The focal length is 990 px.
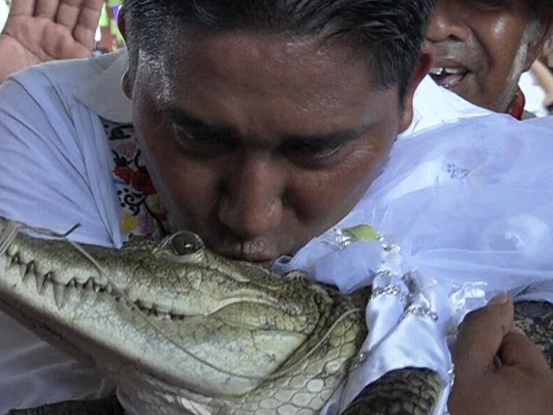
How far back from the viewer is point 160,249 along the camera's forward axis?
3.08ft

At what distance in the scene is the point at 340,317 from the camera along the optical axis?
1.00 meters

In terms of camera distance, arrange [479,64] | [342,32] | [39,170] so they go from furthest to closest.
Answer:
[479,64] → [39,170] → [342,32]

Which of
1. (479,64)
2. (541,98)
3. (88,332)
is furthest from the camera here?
(541,98)

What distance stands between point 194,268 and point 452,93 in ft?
2.02

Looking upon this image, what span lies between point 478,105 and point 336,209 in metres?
0.72

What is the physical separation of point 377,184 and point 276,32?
266 mm

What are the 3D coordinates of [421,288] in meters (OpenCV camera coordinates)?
(0.15, 0.08, 1.00)

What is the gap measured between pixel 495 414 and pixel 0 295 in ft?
1.54

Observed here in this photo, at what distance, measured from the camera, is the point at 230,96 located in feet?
3.24

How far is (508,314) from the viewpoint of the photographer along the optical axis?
1031 millimetres

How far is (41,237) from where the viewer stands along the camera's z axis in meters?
0.87

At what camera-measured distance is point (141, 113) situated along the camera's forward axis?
1108 mm

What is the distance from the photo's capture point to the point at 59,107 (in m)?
1.29

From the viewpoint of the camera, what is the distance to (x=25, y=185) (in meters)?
1.18

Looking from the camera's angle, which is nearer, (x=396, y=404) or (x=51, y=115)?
(x=396, y=404)

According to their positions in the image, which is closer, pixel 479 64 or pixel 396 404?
pixel 396 404

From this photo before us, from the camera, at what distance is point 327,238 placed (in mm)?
1093

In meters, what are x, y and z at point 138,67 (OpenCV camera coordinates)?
(-0.15, -0.15, 1.12)

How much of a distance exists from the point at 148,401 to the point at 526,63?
3.91ft

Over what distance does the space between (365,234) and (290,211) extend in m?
0.09

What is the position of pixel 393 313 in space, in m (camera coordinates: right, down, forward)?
(0.11, 0.10, 0.96)

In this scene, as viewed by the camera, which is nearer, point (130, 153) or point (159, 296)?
point (159, 296)
